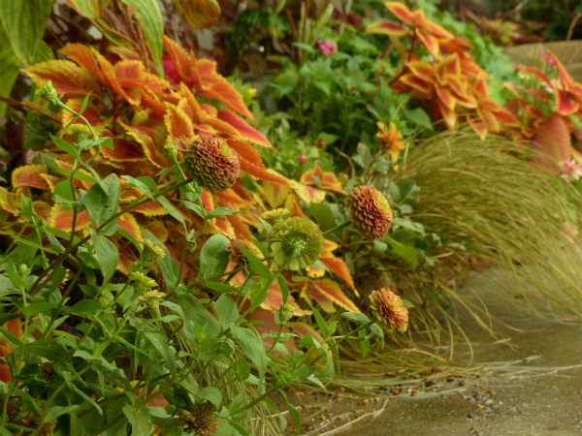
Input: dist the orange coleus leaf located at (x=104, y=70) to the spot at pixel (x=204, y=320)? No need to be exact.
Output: Best guess: 399 mm.
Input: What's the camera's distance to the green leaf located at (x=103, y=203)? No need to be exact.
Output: Around 767 mm.
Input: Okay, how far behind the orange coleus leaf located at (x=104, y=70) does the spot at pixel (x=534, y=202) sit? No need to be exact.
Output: Roughly 399 mm farther from the camera.
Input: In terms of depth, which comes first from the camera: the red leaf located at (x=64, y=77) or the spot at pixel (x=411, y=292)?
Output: It looks like the red leaf located at (x=64, y=77) is nearer.
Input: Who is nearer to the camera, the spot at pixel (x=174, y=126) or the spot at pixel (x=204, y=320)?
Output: Should be the spot at pixel (x=204, y=320).
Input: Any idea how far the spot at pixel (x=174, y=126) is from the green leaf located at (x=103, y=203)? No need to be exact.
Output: Around 301 mm.
